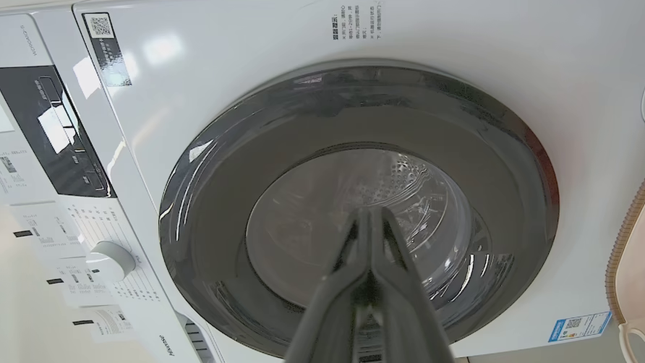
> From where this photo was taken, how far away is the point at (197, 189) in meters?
around 0.376 m
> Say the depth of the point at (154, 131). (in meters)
around 0.352 m
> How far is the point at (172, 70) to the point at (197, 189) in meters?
around 0.119 m
